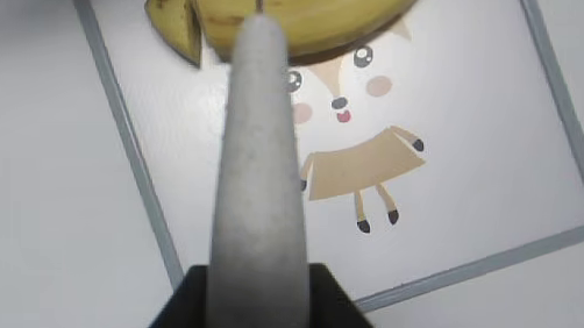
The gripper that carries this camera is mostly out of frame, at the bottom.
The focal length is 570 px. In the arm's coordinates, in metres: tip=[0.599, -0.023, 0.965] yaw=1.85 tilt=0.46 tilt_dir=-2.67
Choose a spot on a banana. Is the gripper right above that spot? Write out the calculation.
Banana: pixel (168, 7)
Spot straight below the gripper: (259, 312)
Offset right in the picture ~ -0.057 m
Offset up in the picture ~ 0.121 m
Picture right, in the arm's axes = (cos(yaw), sin(yaw)) = (cos(1.85), sin(1.85)) = (-0.276, 0.961)
Picture up, in the arm's axes = (-sin(yaw), cos(yaw)) = (-0.961, -0.276)
Move = offset right * picture right + offset up * picture up = -0.057 * (-0.276, 0.961) + 0.121 * (-0.961, -0.276) = (-0.101, -0.088) m
New position = tip + move = (0.599, -0.023) + (-0.101, -0.088) = (0.498, -0.111) m
Length of the move = sqrt((-0.101)**2 + (-0.088)**2) = 0.134 m
Lined up (within 0.02 m)? 0.134 >= 0.02, so no
